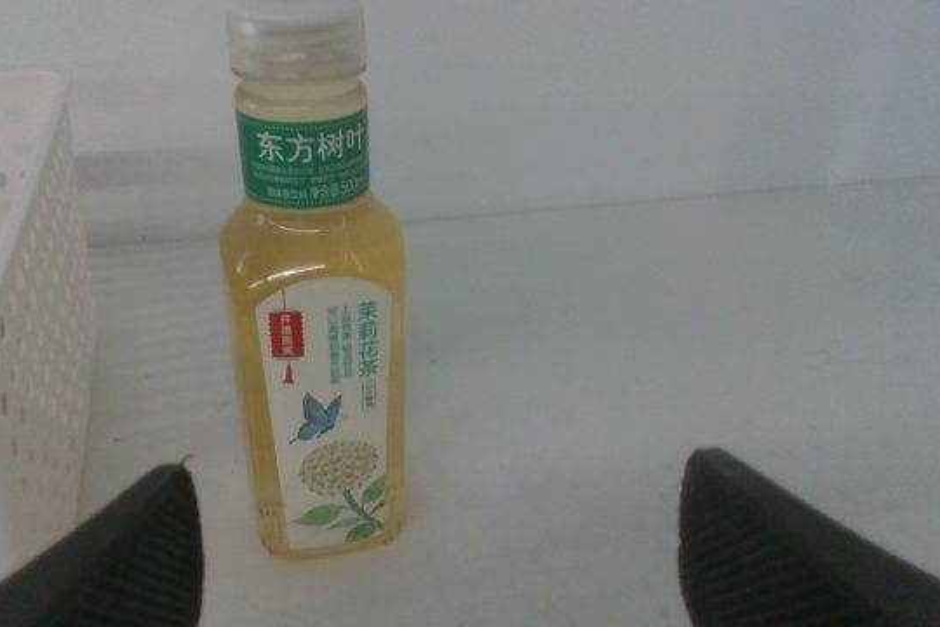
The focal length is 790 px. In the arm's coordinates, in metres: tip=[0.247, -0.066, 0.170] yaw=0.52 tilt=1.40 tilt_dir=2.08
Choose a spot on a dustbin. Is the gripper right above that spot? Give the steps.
Dustbin: at (4, 350)
Going straight down, the gripper lands: below the picture
Gap right in the picture: about -0.119 m
Gap up in the picture: about 0.104 m
Picture right, in the arm's axes = (cos(yaw), sin(yaw)) = (cos(0.52), sin(0.52)) = (0.868, 0.497)
Picture up, in the arm's axes = (-sin(yaw), cos(yaw)) = (-0.497, 0.868)
Move = gap right * picture right + gap up * picture up = -0.119 * (0.868, 0.497) + 0.104 * (-0.497, 0.868) = (-0.155, 0.031) m
Goal = tip + move = (0.247, -0.066) + (-0.155, 0.031) = (0.092, -0.035) m
Length of the move = sqrt((-0.155)^2 + 0.031^2) = 0.158 m
Lined up (within 0.02 m)? 0.158 >= 0.02, so no
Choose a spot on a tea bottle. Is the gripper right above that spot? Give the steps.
Tea bottle: at (317, 303)
Going straight down, the gripper lands: below the picture
Gap right in the picture: about -0.032 m
Gap up in the picture: about 0.125 m
Picture right, in the arm's axes = (cos(yaw), sin(yaw)) = (cos(0.52), sin(0.52)) = (0.868, 0.497)
Picture up, in the arm's axes = (-sin(yaw), cos(yaw)) = (-0.497, 0.868)
Move = gap right * picture right + gap up * picture up = -0.032 * (0.868, 0.497) + 0.125 * (-0.497, 0.868) = (-0.090, 0.093) m
Goal = tip + move = (0.247, -0.066) + (-0.090, 0.093) = (0.157, 0.027) m
Length of the move = sqrt((-0.090)^2 + 0.093^2) = 0.129 m
Lined up (within 0.02 m)? 0.129 >= 0.02, so no
